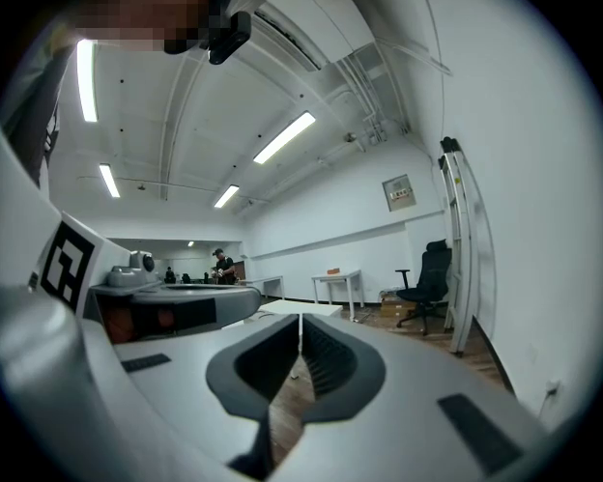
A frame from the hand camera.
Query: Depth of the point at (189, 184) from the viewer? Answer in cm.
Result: Roughly 316.8 cm.
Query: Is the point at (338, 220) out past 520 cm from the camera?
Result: no
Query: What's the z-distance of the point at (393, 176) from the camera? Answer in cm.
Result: Approximately 217.3 cm.
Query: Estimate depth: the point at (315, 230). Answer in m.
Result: About 3.263 m from the camera.
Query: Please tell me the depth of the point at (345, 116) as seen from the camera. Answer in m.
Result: Close to 1.899 m.
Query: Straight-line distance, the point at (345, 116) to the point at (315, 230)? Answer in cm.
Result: About 228.1 cm.
